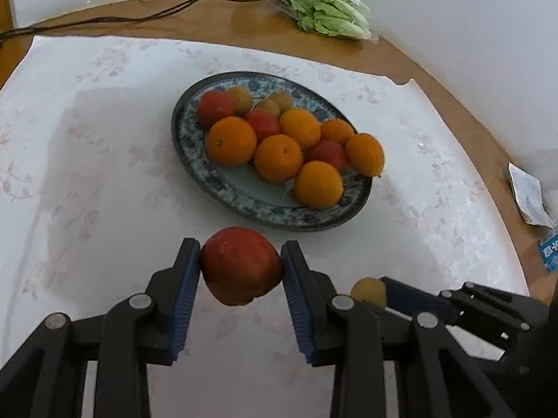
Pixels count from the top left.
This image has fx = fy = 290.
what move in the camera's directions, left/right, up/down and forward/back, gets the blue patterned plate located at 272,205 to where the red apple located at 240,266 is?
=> 2.3 cm left / 1.2 cm down / 10.0 cm back.
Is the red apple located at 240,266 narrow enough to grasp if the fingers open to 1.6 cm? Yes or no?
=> No.
